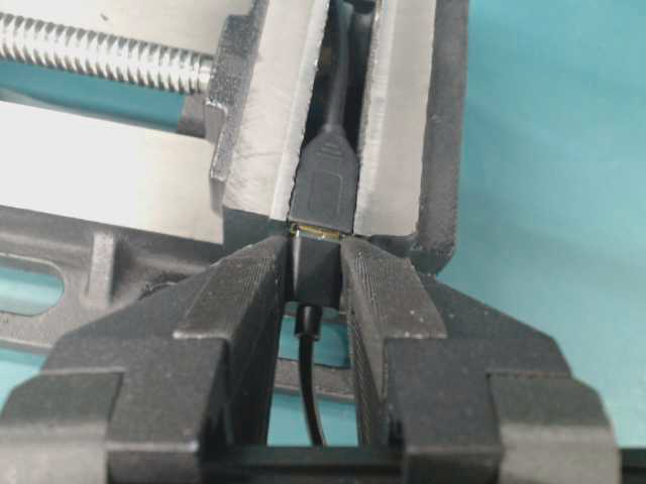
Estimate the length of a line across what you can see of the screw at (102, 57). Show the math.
Real size ≈ 1.3 cm
Edges: (99, 76), (107, 34)
Apparent size = √((107 - 99)² + (76 - 34)²) = 43 px
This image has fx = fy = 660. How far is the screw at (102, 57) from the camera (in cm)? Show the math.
Depth = focal length · real size / apparent size = 660 · 1.3 / 43 = 20.0 cm
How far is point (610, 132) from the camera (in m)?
0.279
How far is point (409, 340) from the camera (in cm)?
9.2
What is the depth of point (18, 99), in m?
0.232
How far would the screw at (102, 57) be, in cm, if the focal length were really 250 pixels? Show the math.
Depth = focal length · real size / apparent size = 250 · 1.3 / 43 = 7.6 cm
